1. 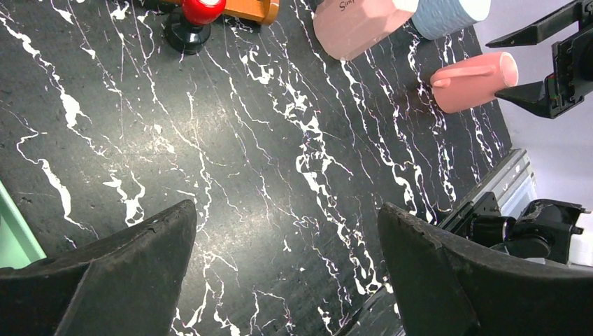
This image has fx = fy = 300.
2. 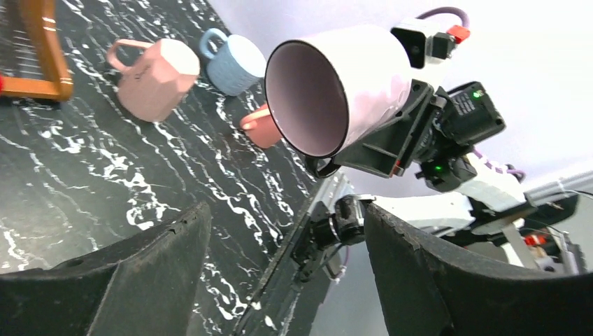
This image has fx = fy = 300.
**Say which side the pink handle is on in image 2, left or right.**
left

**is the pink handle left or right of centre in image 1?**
right

